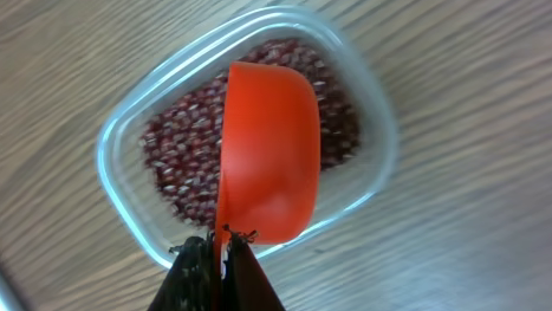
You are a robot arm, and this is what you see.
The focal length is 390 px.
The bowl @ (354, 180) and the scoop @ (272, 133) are 16.7 cm apart.
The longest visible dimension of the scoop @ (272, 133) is 5.4 cm.
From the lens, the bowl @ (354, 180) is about 25.2 cm away.
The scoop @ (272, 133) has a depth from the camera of 10.6 cm.
